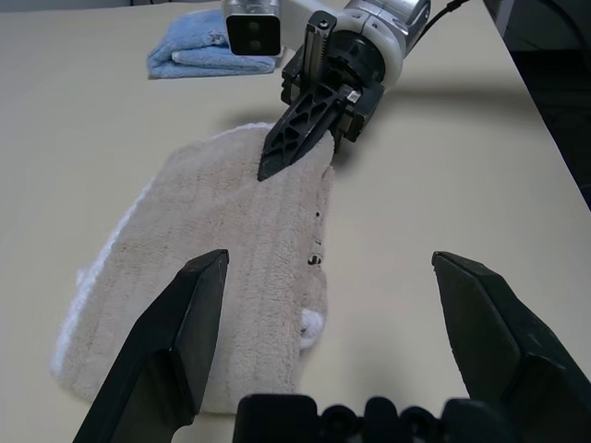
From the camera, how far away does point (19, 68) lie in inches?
21.72

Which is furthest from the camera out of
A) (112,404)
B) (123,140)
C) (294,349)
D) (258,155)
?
(123,140)

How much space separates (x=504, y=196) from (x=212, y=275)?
23.5 centimetres

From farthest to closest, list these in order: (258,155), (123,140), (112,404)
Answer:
(123,140), (258,155), (112,404)

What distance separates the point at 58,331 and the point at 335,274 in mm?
169

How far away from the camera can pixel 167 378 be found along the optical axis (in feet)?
0.254

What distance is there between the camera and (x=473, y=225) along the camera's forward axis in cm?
24.3

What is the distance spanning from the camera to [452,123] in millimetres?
328

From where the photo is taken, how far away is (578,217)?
0.785ft

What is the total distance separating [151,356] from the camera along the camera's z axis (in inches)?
2.85

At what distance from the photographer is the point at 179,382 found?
0.258ft

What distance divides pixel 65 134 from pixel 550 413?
1.508 ft

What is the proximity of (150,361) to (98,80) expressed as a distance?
523 mm

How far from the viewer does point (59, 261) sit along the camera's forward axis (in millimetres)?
259

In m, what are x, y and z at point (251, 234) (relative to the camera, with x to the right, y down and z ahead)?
(-0.026, 0.006, 0.220)

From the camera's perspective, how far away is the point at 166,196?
261 mm

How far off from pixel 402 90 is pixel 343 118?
6.11 inches

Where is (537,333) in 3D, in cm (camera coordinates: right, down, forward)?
(5.1, 2.3, 7.6)

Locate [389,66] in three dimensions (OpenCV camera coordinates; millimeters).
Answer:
(69, -116, 264)

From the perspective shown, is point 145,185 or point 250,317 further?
point 145,185

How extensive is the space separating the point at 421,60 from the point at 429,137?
0.524 feet

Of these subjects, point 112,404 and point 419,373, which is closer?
point 112,404

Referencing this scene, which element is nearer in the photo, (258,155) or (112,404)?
(112,404)
